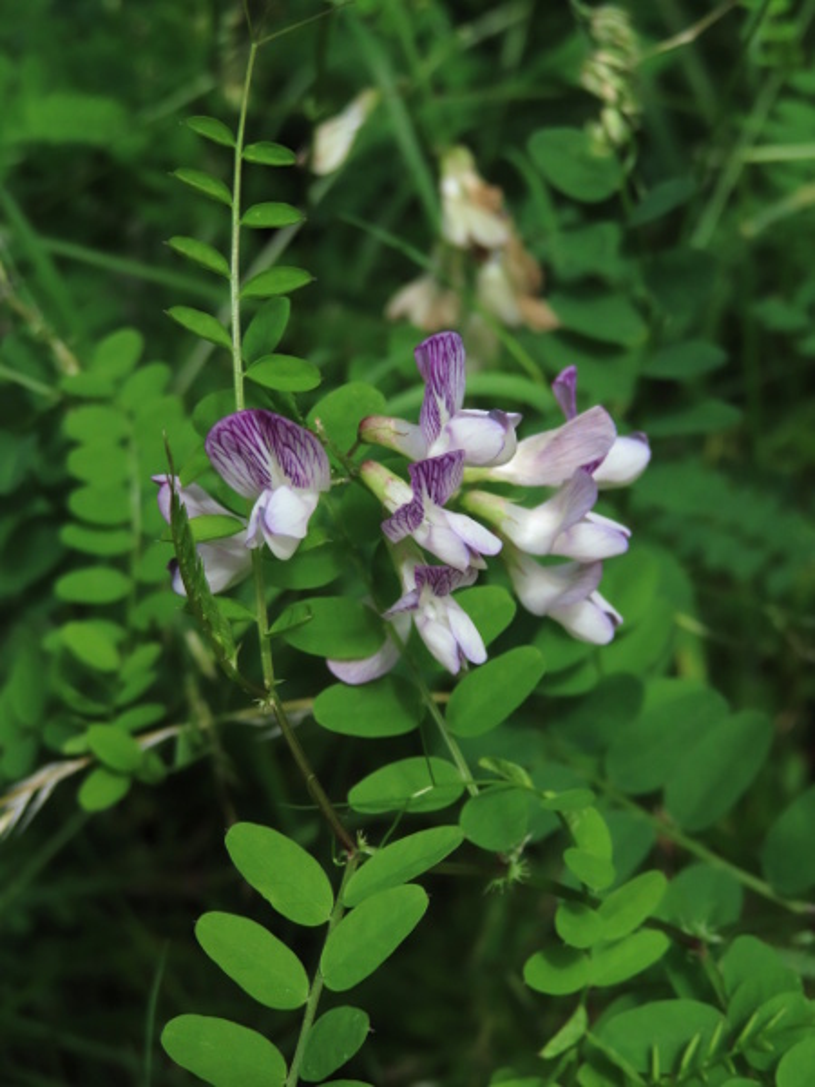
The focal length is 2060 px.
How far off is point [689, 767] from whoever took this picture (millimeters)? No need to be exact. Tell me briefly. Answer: I'd estimate 206 mm.
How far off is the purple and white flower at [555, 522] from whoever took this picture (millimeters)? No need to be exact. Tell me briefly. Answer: I'd estimate 185 mm.
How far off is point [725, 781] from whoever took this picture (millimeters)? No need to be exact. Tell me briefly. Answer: I'd estimate 205 mm.
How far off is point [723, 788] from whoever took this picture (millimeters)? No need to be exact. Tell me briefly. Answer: I'd estimate 205 mm.
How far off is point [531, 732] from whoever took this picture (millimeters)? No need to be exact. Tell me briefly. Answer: I'd estimate 206 mm.
